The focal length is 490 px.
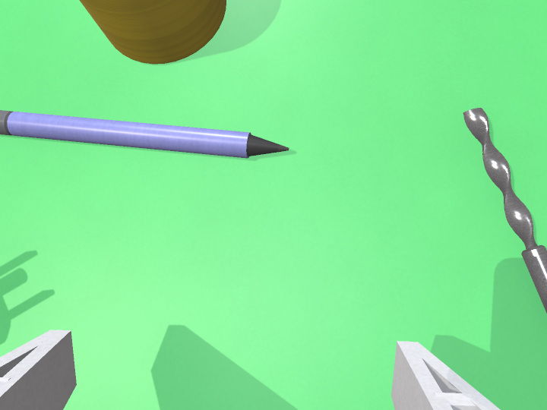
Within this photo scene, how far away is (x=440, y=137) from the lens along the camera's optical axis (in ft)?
0.448

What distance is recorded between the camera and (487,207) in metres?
0.130

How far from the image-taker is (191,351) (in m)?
0.129

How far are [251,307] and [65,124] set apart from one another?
7.5 centimetres

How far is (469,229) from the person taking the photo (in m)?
0.129

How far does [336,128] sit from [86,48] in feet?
0.276

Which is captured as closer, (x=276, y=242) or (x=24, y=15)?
(x=276, y=242)

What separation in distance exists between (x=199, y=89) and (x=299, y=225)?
0.170 feet

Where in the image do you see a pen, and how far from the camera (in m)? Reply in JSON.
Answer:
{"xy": [136, 134], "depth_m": 0.138}

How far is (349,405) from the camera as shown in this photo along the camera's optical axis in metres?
0.122

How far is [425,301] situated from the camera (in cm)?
12.6

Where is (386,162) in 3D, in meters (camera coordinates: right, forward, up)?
(0.031, 0.136, 0.012)

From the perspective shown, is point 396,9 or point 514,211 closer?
point 514,211

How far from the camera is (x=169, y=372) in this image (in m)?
0.128

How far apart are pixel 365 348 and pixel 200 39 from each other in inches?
3.92

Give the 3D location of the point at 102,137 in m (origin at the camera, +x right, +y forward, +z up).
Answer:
(-0.049, 0.140, 0.019)

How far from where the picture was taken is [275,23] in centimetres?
15.1
